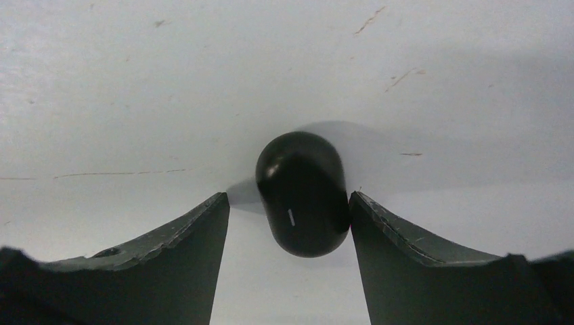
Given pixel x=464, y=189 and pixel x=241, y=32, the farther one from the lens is pixel x=464, y=189.
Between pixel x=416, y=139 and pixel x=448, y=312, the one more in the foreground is pixel x=448, y=312.
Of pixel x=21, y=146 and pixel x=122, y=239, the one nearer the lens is pixel x=21, y=146.
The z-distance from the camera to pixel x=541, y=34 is 5 inches.
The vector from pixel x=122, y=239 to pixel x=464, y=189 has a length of 8 inches.
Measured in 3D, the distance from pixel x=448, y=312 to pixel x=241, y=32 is 4 inches.
